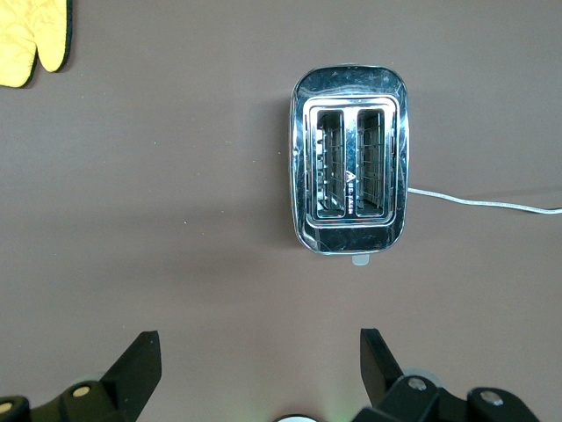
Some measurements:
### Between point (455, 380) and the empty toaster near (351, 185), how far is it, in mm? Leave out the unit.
527

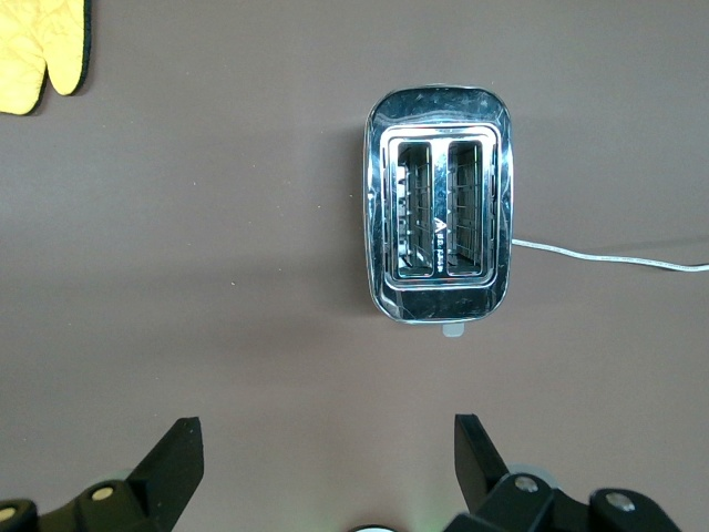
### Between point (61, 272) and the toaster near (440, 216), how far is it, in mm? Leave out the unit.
562

